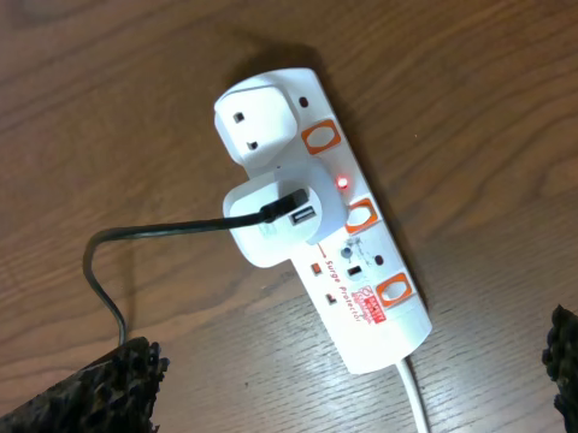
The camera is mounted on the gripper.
Operator: In 3D, how far are the fingertips from the white adapter at (277, 126)?
[a] 27.6 centimeters
[b] 17.3 centimeters
Robot: b
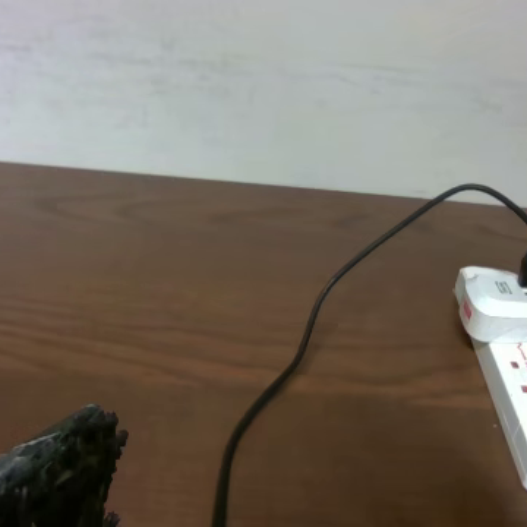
Operator: In 3D, how far are the fingertips from the white adapter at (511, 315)?
[a] 45.6 centimeters
[b] 26.9 centimeters
[c] 77.3 centimeters
Robot: b
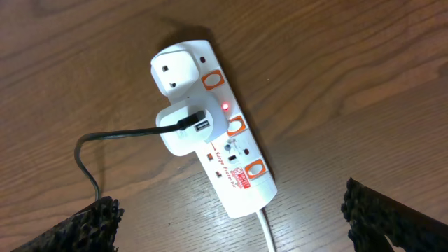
Operator: In 3D, how far are the fingertips from the white adapter at (187, 73)?
[a] 109.9 centimeters
[b] 32.0 centimeters
[c] 17.3 centimeters
[d] 59.3 centimeters
Robot: c
